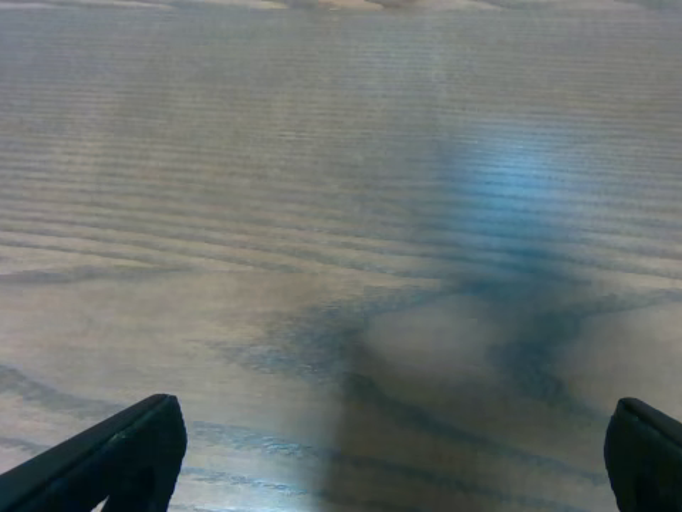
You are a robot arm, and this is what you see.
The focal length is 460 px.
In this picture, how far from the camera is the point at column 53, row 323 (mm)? I'd say 227 mm.
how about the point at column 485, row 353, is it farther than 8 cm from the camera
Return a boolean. true
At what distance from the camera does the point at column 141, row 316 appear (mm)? 221 mm, roughly.
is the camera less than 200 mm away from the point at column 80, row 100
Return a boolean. false
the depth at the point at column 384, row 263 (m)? The point at column 384, row 263 sits about 0.213 m away.
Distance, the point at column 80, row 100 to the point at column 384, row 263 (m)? roughly 0.209 m
